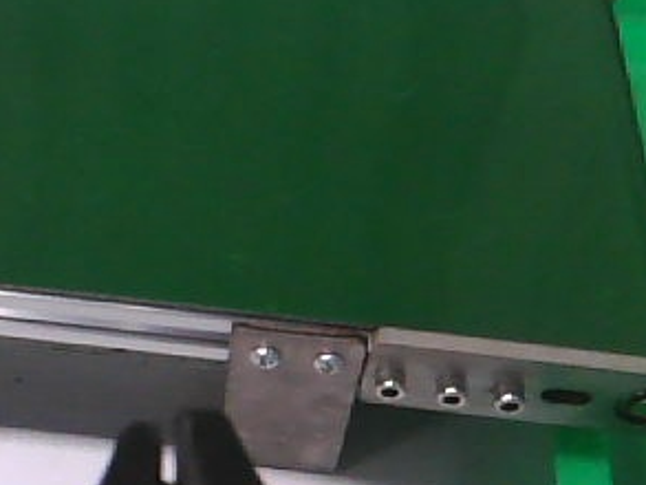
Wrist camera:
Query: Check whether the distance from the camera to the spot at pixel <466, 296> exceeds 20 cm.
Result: yes
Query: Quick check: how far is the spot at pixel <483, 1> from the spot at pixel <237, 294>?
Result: approximately 14.0 cm
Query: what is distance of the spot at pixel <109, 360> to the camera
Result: approximately 33.4 cm
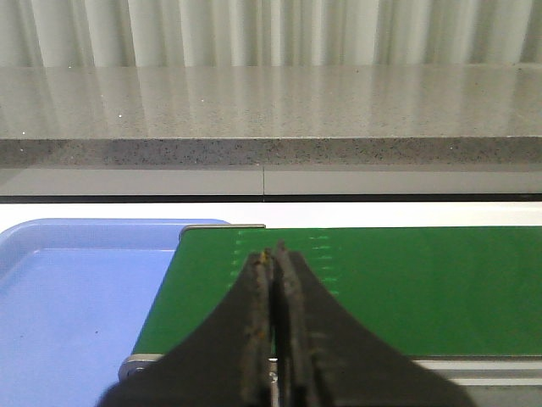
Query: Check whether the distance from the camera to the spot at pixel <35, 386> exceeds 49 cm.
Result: no
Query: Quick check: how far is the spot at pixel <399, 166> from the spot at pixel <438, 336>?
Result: approximately 32.2 cm
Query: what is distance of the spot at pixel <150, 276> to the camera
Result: approximately 42.8 cm
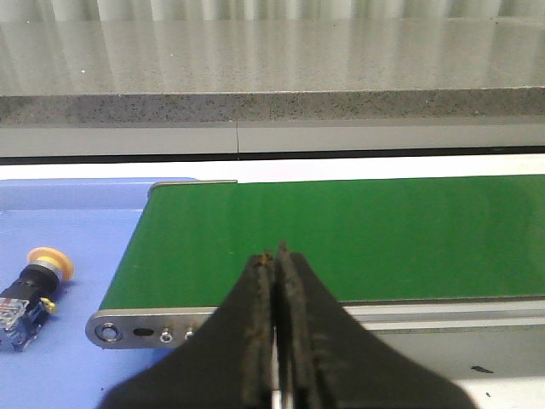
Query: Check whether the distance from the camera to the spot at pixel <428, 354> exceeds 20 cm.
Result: yes
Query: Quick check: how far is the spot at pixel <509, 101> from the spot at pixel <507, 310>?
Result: approximately 37.2 cm
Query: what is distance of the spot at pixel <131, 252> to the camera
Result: approximately 29.5 cm
